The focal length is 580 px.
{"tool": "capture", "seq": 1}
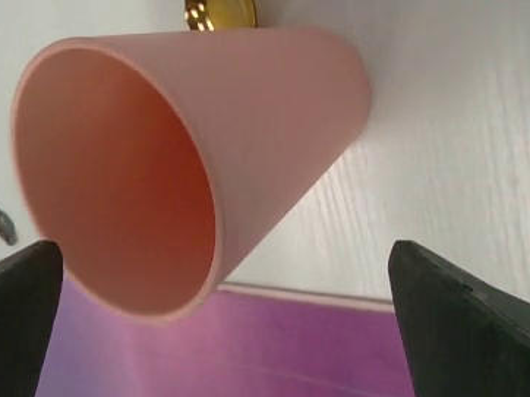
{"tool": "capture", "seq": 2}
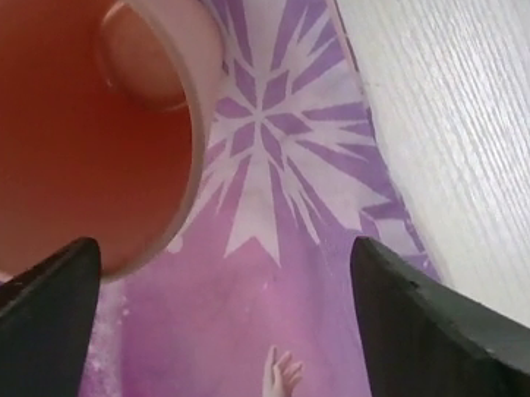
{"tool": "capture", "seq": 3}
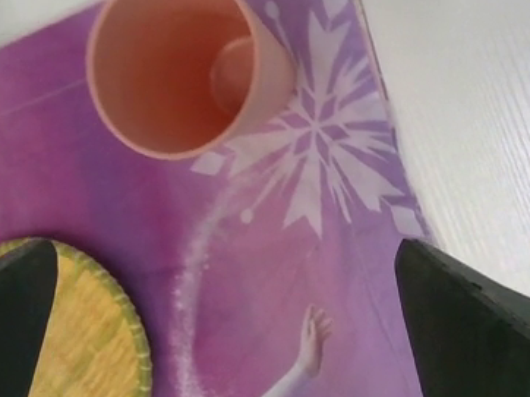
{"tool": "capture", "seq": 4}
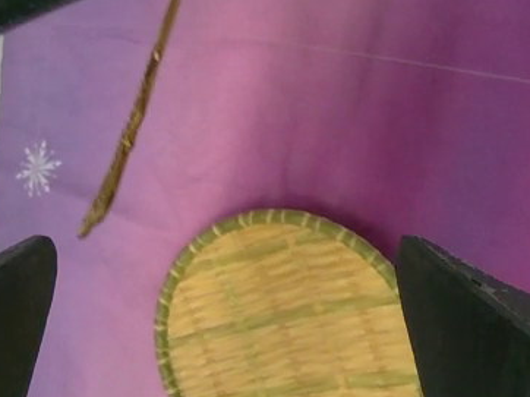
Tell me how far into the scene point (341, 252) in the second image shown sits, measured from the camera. 26.8 cm
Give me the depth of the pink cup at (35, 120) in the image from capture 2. 19.5 cm
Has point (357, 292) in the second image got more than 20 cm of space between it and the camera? Nope
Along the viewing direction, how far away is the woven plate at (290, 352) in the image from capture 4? 36.4 cm
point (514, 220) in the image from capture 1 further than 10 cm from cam Yep
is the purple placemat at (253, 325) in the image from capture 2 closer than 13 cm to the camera Nope
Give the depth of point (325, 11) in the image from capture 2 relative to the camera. 23.9 cm
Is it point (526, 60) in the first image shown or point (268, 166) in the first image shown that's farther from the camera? Point (526, 60) in the first image shown
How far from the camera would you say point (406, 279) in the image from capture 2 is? 11.5 cm
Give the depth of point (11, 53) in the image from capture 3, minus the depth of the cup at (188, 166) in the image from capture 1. 19.0 cm
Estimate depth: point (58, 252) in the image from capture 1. 14.5 cm
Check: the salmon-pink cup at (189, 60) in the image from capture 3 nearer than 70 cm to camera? Yep
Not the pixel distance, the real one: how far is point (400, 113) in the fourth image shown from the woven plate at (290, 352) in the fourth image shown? 16.1 cm
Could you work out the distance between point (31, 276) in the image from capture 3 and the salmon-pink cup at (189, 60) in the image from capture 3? 24.2 cm
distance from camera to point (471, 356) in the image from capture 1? 10.2 cm
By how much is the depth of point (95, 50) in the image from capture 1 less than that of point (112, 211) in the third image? 26.2 cm
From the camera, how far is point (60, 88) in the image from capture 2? 21.6 cm
